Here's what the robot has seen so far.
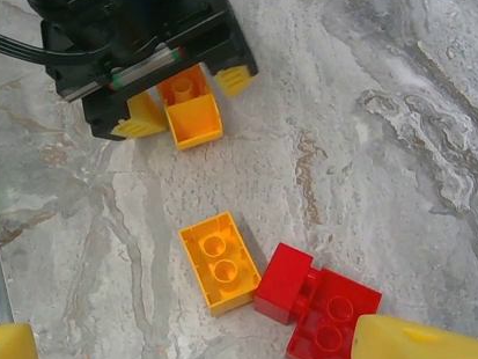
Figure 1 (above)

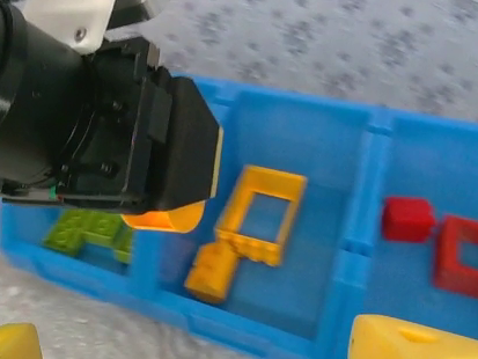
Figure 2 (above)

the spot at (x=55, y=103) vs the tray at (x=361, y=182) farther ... the tray at (x=361, y=182)
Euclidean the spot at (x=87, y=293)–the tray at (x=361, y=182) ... 258mm
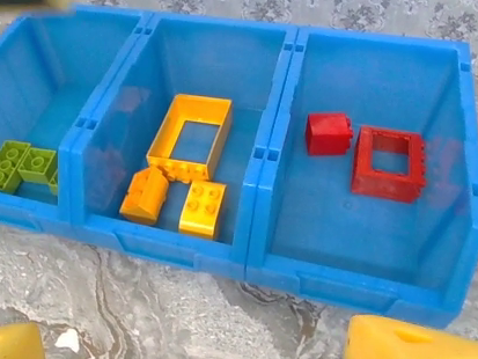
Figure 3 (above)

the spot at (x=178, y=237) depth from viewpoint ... 367mm
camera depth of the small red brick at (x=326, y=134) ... 466mm
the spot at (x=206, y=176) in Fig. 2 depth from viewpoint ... 205mm
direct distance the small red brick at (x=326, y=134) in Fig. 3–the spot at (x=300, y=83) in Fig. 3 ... 70mm
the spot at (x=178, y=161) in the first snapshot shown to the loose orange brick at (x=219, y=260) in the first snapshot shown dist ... 85mm
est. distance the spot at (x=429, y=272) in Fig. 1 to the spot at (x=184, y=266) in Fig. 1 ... 139mm
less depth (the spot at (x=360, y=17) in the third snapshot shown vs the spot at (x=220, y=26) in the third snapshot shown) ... the spot at (x=220, y=26) in the third snapshot shown
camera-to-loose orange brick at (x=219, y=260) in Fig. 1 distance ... 252mm
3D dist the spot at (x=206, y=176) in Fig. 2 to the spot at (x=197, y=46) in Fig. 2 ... 452mm
